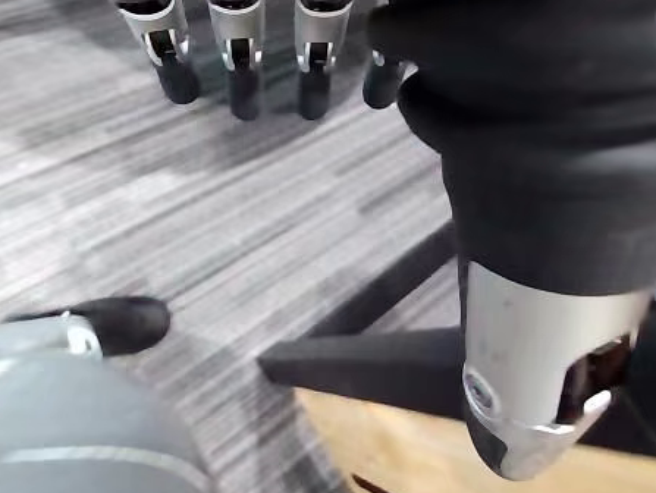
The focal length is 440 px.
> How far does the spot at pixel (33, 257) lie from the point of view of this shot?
0.505 meters
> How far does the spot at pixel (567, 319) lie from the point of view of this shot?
0.070 meters
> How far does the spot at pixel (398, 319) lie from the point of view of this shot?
0.657 meters
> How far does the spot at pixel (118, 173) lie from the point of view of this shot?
0.560 meters
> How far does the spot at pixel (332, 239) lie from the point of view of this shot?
0.653 meters
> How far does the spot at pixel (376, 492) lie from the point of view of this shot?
0.493 meters
